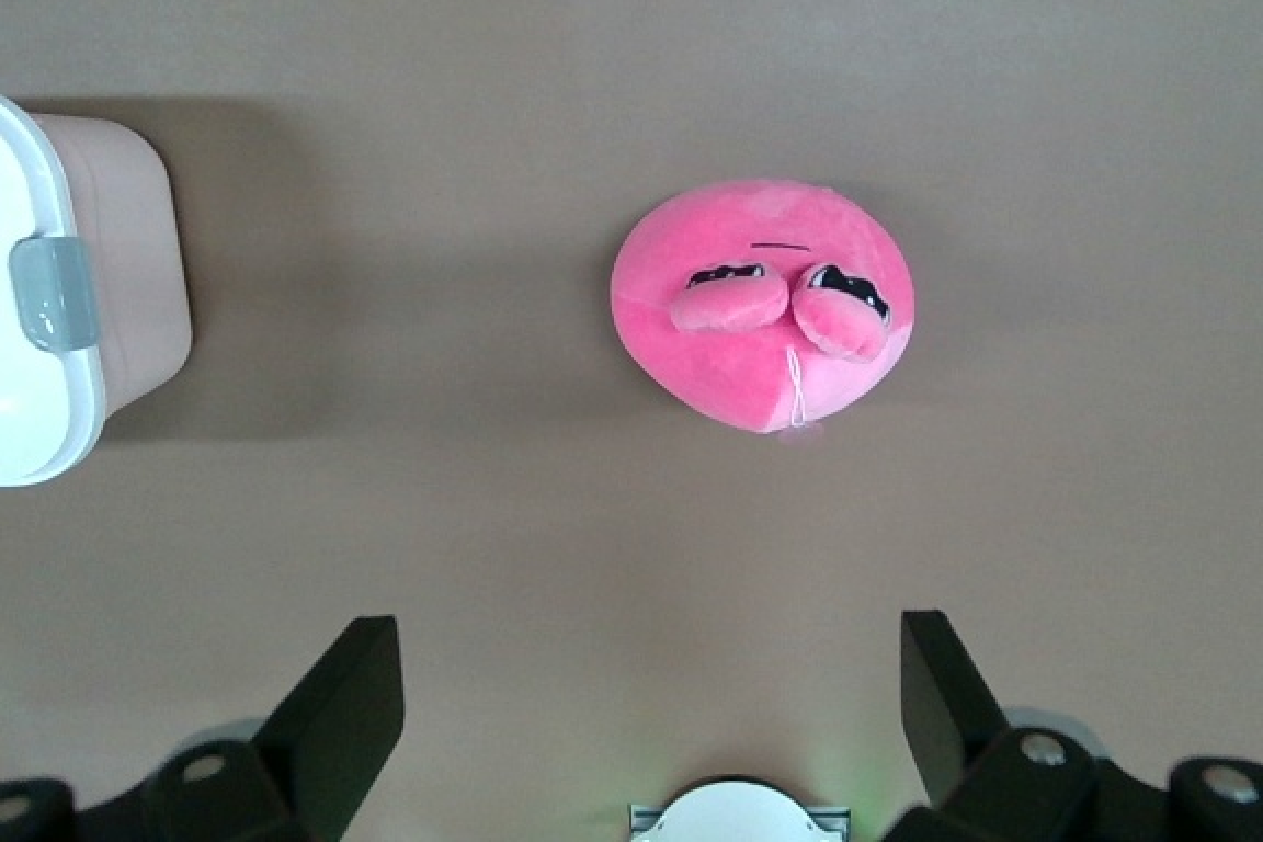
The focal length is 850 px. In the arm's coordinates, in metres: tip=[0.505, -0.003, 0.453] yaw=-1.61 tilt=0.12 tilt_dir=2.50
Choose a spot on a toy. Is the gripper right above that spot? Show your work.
Toy: pixel (761, 299)
Spot straight below the gripper: (718, 320)
Error right in the picture ≈ 0.023 m
Error up in the picture ≈ 0.011 m
Picture right, in the arm's axes = (cos(yaw), sin(yaw)) = (cos(-1.61), sin(-1.61)) = (-0.039, -0.999)
Picture up, in the arm's axes = (-sin(yaw), cos(yaw)) = (0.999, -0.039)
Move = error right × picture right + error up × picture up = 0.023 × (-0.039, -0.999) + 0.011 × (0.999, -0.039) = (0.010, -0.023) m
New position = tip + move = (0.505, -0.003) + (0.010, -0.023) = (0.515, -0.026) m
Distance to move = √(0.010² + (-0.023)²) = 0.025 m
Lined up (within 0.02 m)? 0.025 ≥ 0.02, so no
